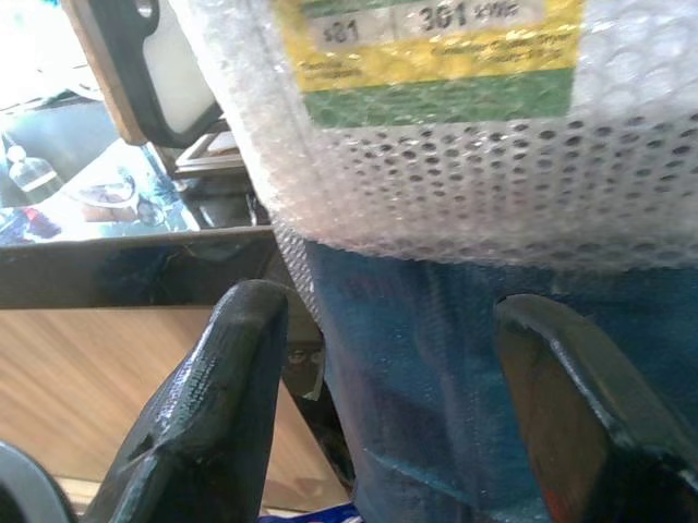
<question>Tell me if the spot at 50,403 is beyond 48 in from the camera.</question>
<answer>no</answer>
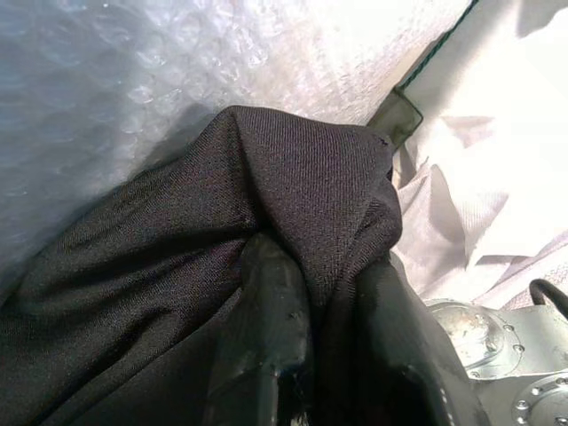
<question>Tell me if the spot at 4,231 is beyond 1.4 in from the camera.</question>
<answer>yes</answer>
